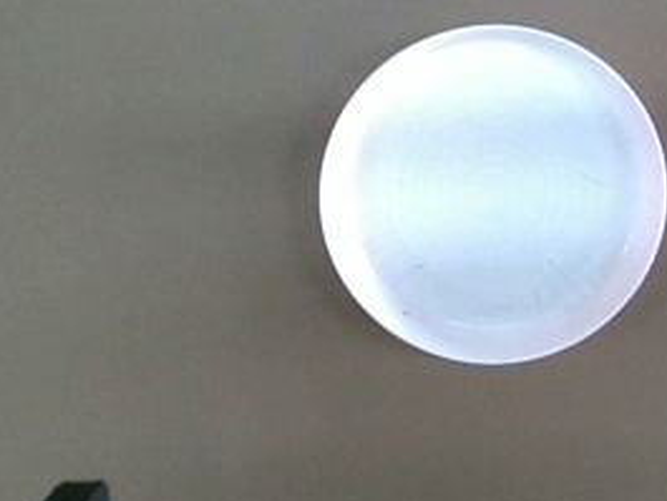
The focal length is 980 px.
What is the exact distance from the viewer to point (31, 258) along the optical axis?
570 mm

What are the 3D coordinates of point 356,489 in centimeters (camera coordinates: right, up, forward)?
(1.5, -13.9, 58.9)

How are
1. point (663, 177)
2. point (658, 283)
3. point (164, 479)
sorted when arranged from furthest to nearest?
point (164, 479), point (658, 283), point (663, 177)

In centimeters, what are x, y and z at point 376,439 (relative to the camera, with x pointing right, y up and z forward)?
(2.6, -10.8, 57.8)

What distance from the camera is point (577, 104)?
0.504 meters

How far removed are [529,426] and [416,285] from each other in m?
0.109

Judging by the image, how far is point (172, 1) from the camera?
1.707 ft

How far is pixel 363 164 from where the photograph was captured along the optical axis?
527 millimetres

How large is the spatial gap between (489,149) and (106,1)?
0.713 feet

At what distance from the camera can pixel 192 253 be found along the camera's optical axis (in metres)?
0.559

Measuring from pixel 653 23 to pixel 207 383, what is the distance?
0.320m

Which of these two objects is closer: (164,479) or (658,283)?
(658,283)

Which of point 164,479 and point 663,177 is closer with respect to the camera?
point 663,177

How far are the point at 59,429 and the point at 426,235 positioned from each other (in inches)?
9.56

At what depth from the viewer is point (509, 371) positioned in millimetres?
557

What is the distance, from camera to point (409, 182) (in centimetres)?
52.8

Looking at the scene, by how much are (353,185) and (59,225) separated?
0.544ft

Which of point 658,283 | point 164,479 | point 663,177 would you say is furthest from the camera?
point 164,479

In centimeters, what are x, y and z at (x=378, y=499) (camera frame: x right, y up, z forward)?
(2.8, -14.5, 58.9)

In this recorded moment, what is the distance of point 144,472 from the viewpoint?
60.1cm

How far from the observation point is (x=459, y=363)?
1.836 ft

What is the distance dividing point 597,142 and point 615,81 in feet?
0.119
